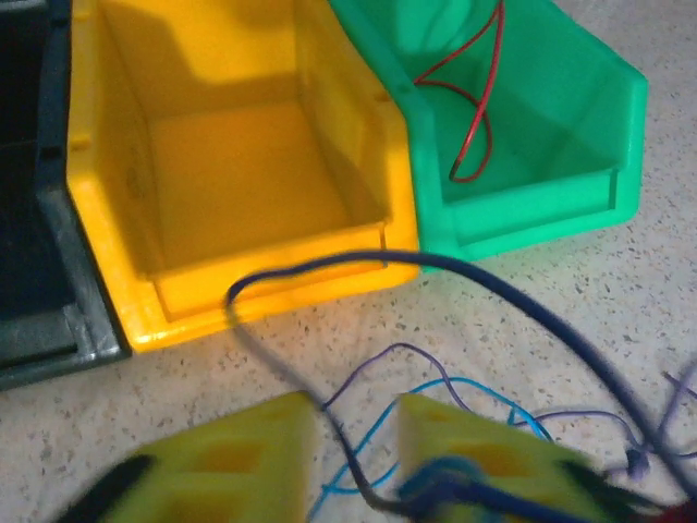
Comparing pixel (679,258) and pixel (529,472), the smaller distance from the camera belongs to pixel (529,472).
The segment joining pixel (634,461) and pixel (679,258) has a length of 123 mm.
From where the picture was taken, pixel (634,461) is about 172 mm away.
From the camera's viewpoint, the closer of pixel (118,447) and pixel (331,111) is pixel (118,447).
